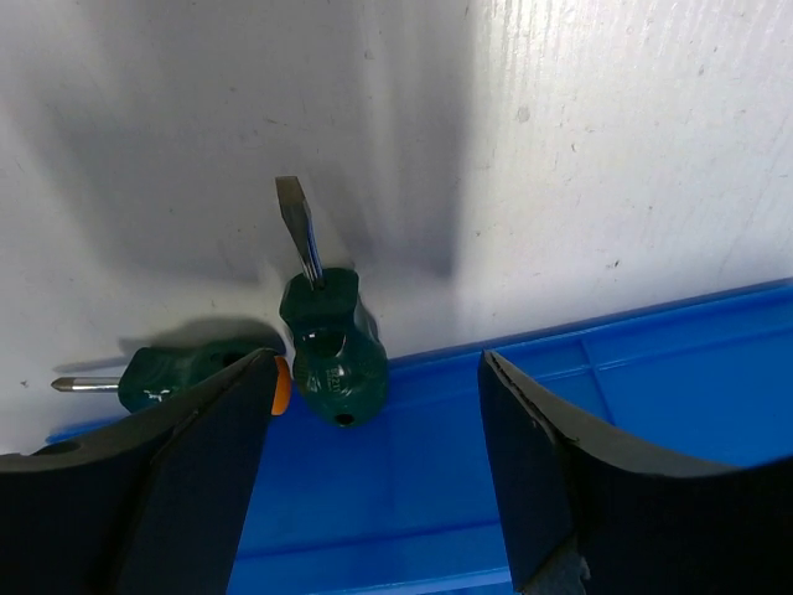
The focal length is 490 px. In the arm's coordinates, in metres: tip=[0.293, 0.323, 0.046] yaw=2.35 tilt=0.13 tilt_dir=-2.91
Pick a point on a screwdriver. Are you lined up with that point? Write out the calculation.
Screwdriver: pixel (340, 368)
Spot straight below the gripper: (373, 288)
Gap right in the picture ≈ -0.012 m
Gap up in the picture ≈ -0.011 m
Picture right, in the arm's axes = (cos(yaw), sin(yaw)) = (cos(2.35), sin(2.35)) = (-0.703, 0.711)
Picture up, in the arm's axes = (-sin(yaw), cos(yaw)) = (-0.711, -0.703)
Move = gap right * picture right + gap up * picture up = -0.012 * (-0.703, 0.711) + (-0.011) * (-0.711, -0.703) = (0.016, -0.001) m
Target = tip + move = (0.293, 0.323) + (0.016, -0.001) = (0.309, 0.322) m
Distance to move = sqrt(0.016^2 + (-0.001)^2) = 0.016 m
Lined up (within 0.02 m)? 0.016 < 0.02, so yes
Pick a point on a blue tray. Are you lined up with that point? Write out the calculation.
Blue tray: pixel (381, 507)
Spot straight below the gripper: (373, 288)
Gap right in the picture ≈ 0.000 m
Gap up in the picture ≈ -0.048 m
Picture right, in the arm's axes = (cos(yaw), sin(yaw)) = (cos(2.35), sin(2.35)) = (-0.703, 0.711)
Picture up, in the arm's axes = (-sin(yaw), cos(yaw)) = (-0.711, -0.703)
Move = gap right * picture right + gap up * picture up = 0.000 * (-0.703, 0.711) + (-0.048) * (-0.711, -0.703) = (0.034, 0.034) m
Target = tip + move = (0.293, 0.323) + (0.034, 0.034) = (0.327, 0.357) m
Distance to move = sqrt(0.034^2 + 0.034^2) = 0.048 m
Lined up (within 0.02 m)? 0.048 >= 0.02, so no
